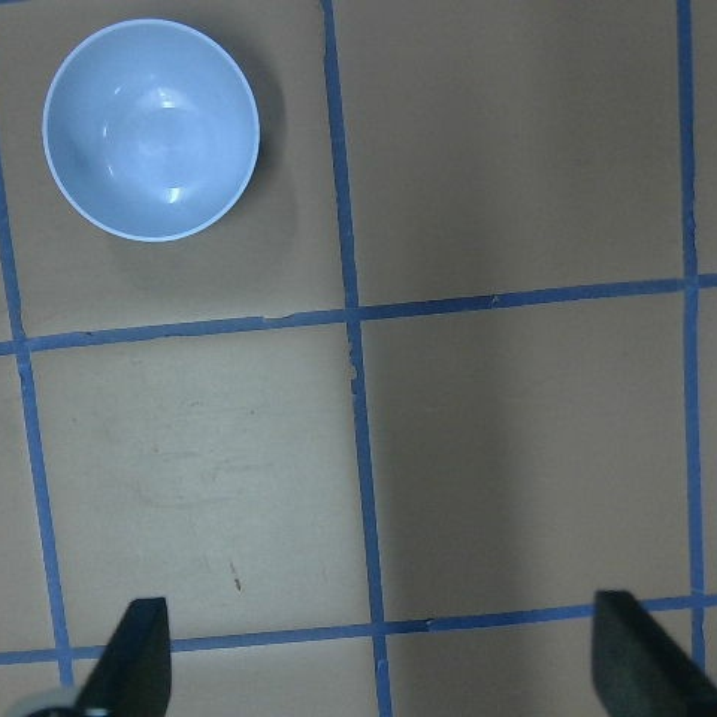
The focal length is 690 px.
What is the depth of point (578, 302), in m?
0.49
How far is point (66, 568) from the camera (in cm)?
52.4
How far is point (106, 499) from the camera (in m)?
0.52
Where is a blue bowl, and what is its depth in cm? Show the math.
Position in the image: (151, 129)
Edge pixels: (42, 130), (260, 130)
Size in the image = 260 - 42 = 218 px
True size ≈ 13.6 cm
Depth = focal length · true size / size in the image = 690 · 13.6 / 218 = 43.0 cm
